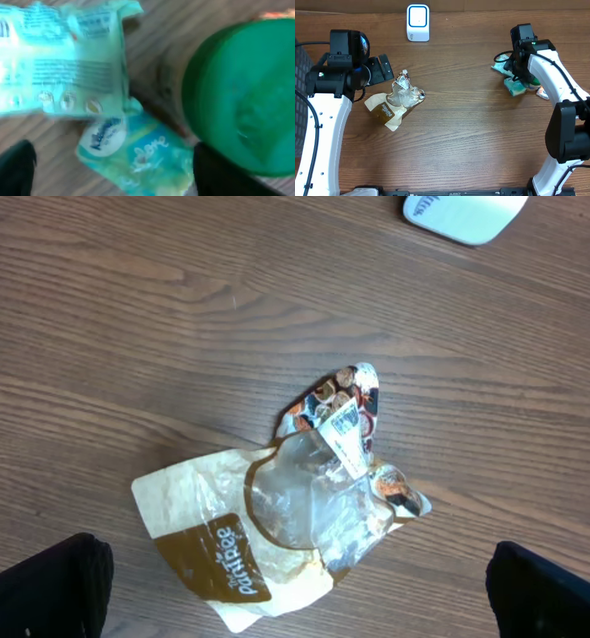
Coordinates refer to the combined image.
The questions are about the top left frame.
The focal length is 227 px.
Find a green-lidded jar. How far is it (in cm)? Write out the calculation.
Position in the image: (264, 94)
Edge pixels: (262, 19), (262, 175)
Size in the image = 175 - 19 = 156 px
Real size ≈ 6.4 cm
Depth = focal length · real size / size in the image = 227 · 6.4 / 156 = 9.3 cm
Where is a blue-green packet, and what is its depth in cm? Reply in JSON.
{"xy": [135, 155], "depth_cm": 14.0}
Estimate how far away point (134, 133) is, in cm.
14.0
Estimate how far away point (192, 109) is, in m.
0.094
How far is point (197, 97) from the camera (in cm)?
9.0
